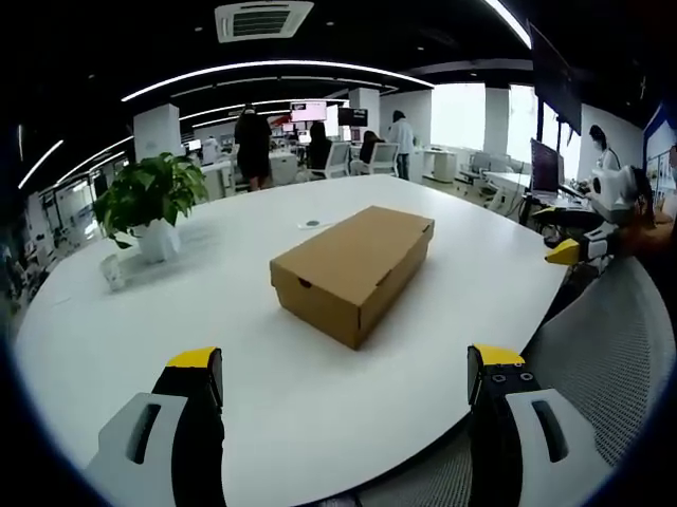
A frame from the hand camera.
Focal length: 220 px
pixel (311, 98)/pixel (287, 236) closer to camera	pixel (287, 236)
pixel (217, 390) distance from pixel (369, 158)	130.7 inches
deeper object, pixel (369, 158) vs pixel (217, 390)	pixel (369, 158)
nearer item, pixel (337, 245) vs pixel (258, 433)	pixel (258, 433)
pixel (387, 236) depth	14.8 inches
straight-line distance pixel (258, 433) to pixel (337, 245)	11.4 inches
